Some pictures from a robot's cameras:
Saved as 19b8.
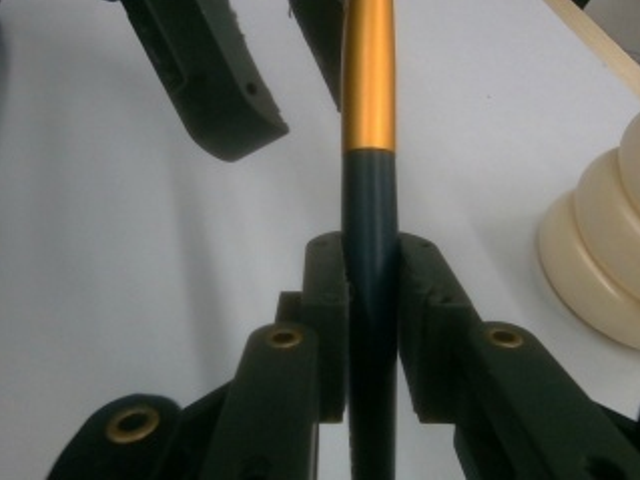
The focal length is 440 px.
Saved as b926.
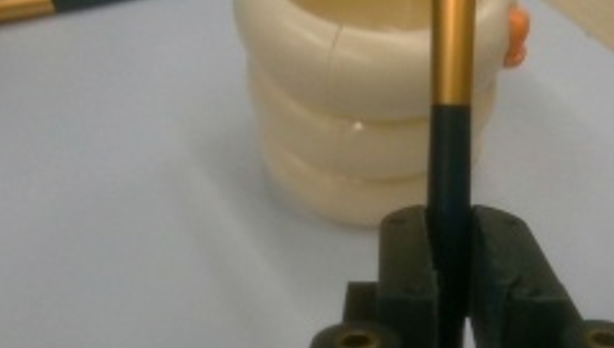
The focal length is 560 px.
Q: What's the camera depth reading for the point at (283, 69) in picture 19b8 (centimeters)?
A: Approximately 30.7cm.
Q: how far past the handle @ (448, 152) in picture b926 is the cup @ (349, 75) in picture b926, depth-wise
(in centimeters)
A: Approximately 9.1cm.
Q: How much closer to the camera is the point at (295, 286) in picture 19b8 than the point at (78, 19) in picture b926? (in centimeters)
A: 13.5cm.
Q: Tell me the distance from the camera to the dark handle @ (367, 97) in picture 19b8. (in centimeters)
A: Approximately 9.1cm.
